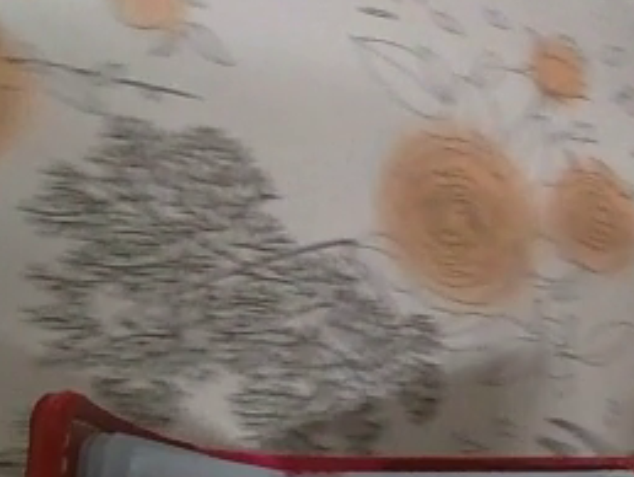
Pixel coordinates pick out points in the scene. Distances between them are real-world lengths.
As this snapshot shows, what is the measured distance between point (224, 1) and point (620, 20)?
116mm

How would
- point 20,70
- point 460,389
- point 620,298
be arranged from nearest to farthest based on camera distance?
point 20,70, point 460,389, point 620,298

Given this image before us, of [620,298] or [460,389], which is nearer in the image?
[460,389]

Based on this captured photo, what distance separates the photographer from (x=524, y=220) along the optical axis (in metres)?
0.220

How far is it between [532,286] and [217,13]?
90 millimetres

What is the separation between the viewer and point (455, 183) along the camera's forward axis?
213 mm

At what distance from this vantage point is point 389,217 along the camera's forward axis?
20.3 centimetres

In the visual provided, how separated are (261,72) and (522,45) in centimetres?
7.3

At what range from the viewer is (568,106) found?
0.778 ft

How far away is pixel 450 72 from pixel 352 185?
42 millimetres

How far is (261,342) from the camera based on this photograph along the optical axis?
0.596 ft

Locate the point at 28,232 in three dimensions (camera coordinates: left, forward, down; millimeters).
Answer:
(47, 168, -1)

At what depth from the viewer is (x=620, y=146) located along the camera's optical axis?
24.3 cm

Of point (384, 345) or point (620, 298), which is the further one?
point (620, 298)

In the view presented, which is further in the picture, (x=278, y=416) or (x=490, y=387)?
(x=490, y=387)

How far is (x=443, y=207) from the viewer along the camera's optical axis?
21.0 cm

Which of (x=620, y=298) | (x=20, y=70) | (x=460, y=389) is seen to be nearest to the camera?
(x=20, y=70)

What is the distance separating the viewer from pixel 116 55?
184mm

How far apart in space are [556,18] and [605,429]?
10.5 cm

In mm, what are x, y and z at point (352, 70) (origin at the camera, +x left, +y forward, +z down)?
(-8, 208, -36)

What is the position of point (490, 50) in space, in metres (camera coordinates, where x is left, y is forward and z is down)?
(-0.042, 0.229, -0.045)

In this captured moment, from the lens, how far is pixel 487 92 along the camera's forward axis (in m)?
0.225

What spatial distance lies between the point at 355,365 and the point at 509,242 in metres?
0.051
